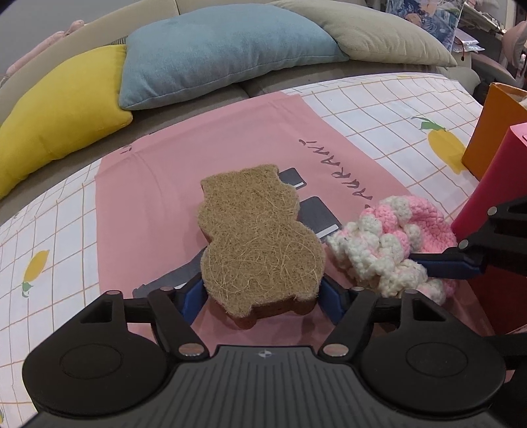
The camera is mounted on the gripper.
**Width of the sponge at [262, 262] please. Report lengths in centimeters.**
around 6.9 cm

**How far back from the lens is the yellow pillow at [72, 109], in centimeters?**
around 27.0 cm

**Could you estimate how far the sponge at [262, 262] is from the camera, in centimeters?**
around 13.7 cm

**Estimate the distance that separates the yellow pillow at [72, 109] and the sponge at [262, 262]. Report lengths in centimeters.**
around 38.8 cm

